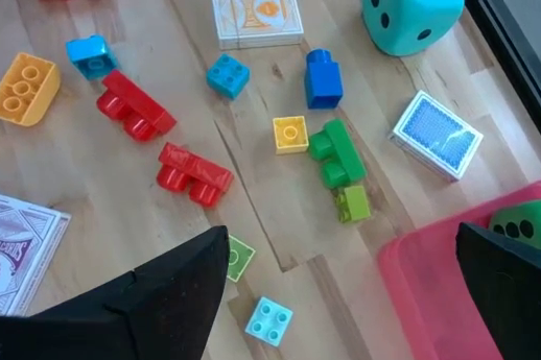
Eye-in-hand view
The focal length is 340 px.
Would moving the gripper leftward in the image take it from the small yellow plastic block located at (26, 89) toward the small four-stud plastic block located at (187, 170)? Answer: No.
If the frame were rotated by one half-turn, where would the small yellow plastic block located at (26, 89) sit relative to the small four-stud plastic block located at (187, 170), right or left? Answer: Right.
